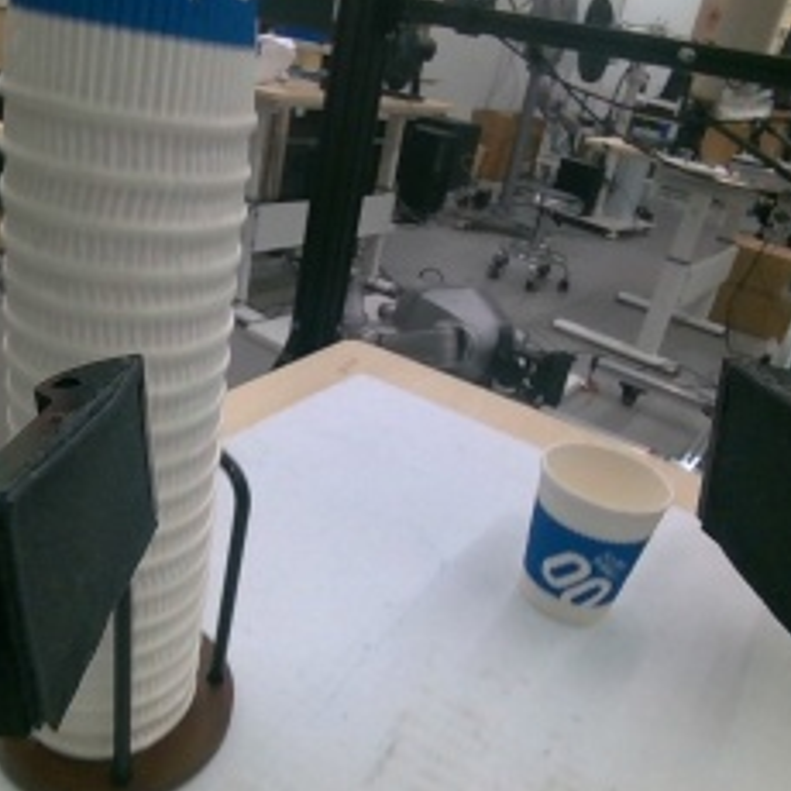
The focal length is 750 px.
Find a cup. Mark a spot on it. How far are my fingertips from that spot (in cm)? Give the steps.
Where the fingertips would meet: at (425, 440), depth: about 11.4 cm
Cup: at (600, 503), depth: about 41.1 cm
Forward = object depth - fingertip depth = 41.1 - 11.4 = 29.7 cm
Right of the fingertips: about 12.2 cm
Down from the fingertips: about 5.5 cm
Straight-line distance = sqrt(forward^2 + right^2 + down^2) = sqrt(29.7^2 + 12.2^2 + 5.5^2) = 32.6 cm
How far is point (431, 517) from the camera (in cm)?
53.4
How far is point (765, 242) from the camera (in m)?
3.192
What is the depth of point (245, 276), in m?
2.399
